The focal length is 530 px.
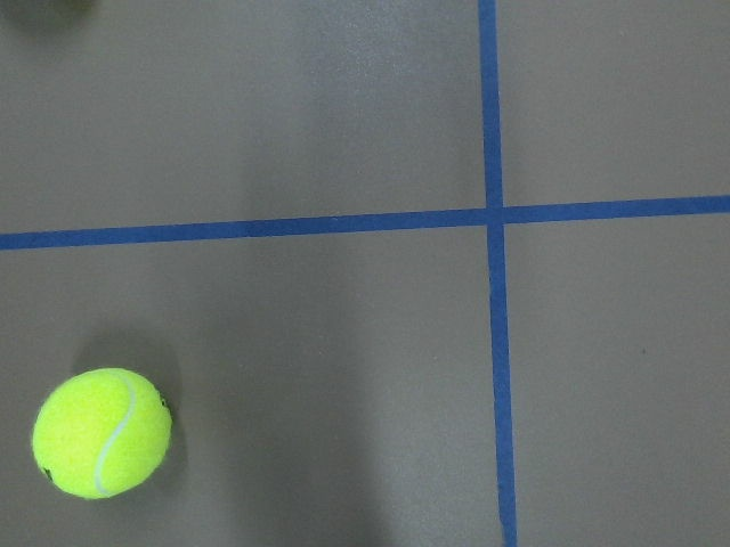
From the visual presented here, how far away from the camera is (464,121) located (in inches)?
12.45

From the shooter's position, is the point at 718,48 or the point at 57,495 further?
the point at 57,495

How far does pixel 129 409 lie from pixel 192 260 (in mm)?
95

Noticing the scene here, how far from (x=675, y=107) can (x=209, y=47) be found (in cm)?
28.2

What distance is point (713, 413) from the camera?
31.3cm

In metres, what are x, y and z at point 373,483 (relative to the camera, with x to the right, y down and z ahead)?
(0.005, 0.130, 0.323)

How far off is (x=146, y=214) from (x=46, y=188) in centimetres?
6.6

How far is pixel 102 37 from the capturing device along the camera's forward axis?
325mm

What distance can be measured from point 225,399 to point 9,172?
0.645ft

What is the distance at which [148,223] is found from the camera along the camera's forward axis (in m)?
0.326

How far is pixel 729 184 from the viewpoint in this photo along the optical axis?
0.310 m

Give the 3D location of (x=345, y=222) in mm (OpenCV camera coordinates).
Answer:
(-12, -30, 320)

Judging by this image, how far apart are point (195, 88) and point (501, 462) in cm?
29.5

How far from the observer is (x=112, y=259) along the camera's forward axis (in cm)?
32.7

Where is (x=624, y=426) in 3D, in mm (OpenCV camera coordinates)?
(156, 93, 315)

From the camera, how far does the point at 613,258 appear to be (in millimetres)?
314

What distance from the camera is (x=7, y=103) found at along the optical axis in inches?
12.93

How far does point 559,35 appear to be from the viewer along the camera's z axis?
31.3cm

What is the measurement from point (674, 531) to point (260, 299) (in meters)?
0.287
